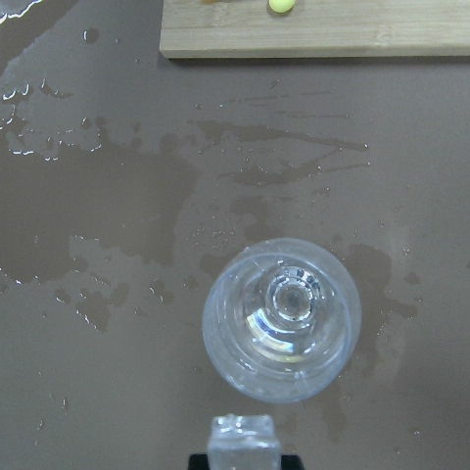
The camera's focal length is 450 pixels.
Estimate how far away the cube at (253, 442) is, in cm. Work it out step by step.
Physical size ~ 2.6 cm
Edges: (208, 442), (279, 442)
Apparent size = 279 - 208 = 71 px
Distance from the camera = focal length * physical size / apparent size = 450 * 2.6 / 71 = 16.5 cm
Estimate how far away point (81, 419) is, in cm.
42.3
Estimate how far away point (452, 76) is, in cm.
35.4
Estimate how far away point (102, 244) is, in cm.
42.6
